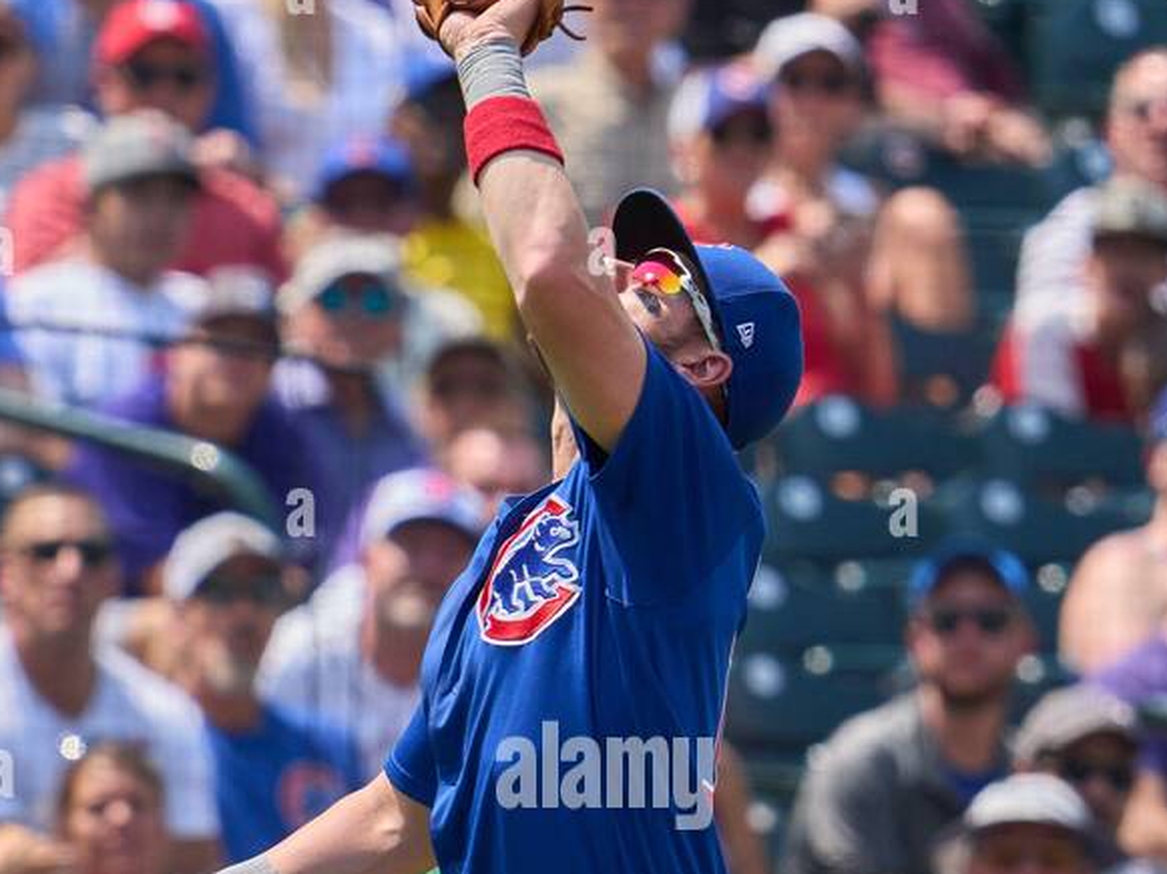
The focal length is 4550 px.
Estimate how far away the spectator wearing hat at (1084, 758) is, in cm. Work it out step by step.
Edges: (1103, 688), (1104, 854)
True size ≈ 33.8 cm
Apparent size = √((1104 − 1103)² + (854 − 688)²) = 166 px
Distance from the camera = focal length × true size ÷ apparent size = 4550 × 33.8 ÷ 166 = 926.4 cm
